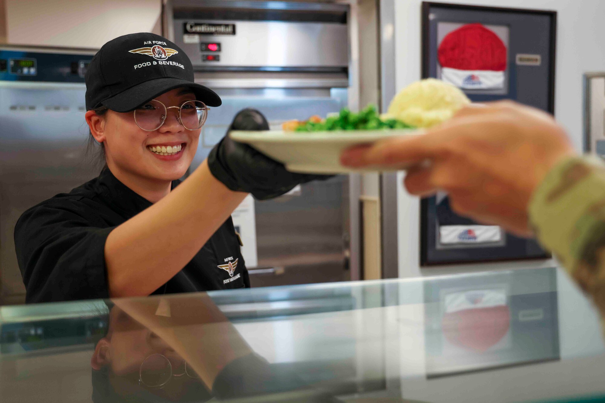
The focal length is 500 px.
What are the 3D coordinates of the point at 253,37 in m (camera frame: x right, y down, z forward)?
(-0.23, -0.76, 2.34)

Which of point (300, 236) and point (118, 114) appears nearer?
point (118, 114)

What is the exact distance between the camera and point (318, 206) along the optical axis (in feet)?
8.09

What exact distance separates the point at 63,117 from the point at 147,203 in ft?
4.26

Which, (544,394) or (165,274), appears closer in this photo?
(544,394)

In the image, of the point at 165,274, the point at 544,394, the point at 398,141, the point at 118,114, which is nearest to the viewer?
the point at 398,141

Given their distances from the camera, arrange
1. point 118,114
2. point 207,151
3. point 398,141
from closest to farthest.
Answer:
point 398,141
point 118,114
point 207,151

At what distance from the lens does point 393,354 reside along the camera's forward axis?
0.65 m

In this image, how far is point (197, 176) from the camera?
74cm

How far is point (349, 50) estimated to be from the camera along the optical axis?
95.9 inches

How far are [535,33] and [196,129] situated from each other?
2.08m

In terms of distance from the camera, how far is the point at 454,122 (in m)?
0.43

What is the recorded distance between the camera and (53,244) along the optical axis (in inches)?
33.6

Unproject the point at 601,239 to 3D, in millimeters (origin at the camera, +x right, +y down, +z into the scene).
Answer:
(200, 25, 337)

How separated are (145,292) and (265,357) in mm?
337

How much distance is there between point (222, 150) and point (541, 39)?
237 centimetres

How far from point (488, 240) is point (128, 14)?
2005 mm

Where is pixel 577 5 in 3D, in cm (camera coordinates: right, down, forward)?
(141, -100, 257)

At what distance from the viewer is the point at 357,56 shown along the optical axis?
8.23 ft

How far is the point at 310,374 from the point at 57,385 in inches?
11.2

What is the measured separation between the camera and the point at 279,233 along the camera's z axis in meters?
2.41

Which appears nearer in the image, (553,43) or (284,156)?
(284,156)

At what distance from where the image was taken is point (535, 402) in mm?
547
